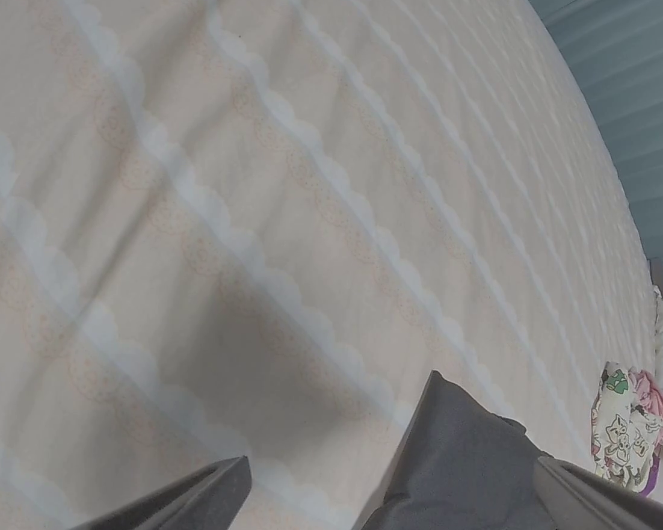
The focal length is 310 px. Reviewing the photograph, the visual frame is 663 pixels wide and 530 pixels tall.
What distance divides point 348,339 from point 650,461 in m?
0.636

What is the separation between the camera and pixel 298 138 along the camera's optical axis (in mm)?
194

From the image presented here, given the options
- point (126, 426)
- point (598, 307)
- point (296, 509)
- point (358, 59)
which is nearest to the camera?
point (126, 426)

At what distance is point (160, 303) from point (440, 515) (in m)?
0.216

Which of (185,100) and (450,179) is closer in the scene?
(185,100)

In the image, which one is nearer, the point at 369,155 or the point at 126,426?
the point at 126,426

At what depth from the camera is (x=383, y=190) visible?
220mm

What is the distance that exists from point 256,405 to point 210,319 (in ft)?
0.157

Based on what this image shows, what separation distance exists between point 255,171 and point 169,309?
86 mm

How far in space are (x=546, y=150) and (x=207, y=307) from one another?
0.524 metres

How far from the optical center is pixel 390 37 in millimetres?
268

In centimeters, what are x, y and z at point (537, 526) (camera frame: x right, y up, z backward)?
(20.0, -26.0, -20.1)

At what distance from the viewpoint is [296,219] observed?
0.182 metres

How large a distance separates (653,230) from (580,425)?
1.471 metres

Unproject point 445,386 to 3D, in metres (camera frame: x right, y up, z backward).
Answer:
(0.077, -0.083, -0.194)

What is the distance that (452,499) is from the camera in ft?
0.559

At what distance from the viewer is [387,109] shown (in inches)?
9.49

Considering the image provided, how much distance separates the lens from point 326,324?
0.578 feet

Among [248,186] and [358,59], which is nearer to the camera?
[248,186]

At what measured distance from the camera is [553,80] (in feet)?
1.895

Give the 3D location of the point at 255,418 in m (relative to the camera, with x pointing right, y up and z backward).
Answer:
(-0.040, -0.074, -0.144)

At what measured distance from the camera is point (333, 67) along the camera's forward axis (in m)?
0.222

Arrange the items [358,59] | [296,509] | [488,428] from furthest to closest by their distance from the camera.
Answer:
[358,59]
[488,428]
[296,509]
